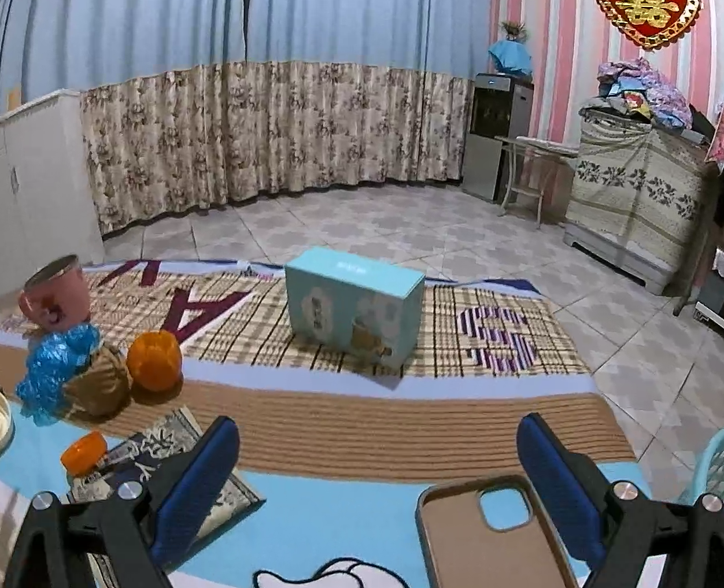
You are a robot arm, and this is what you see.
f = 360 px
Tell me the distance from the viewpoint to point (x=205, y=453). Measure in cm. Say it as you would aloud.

Eight centimetres

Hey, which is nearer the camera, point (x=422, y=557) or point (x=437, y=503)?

Point (x=422, y=557)

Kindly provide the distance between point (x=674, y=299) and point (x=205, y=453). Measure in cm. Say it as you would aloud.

Two hundred twenty-four centimetres

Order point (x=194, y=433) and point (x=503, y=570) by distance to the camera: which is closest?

Point (x=503, y=570)

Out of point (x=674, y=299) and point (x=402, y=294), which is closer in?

Point (x=402, y=294)

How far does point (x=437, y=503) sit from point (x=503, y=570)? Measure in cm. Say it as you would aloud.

Six centimetres

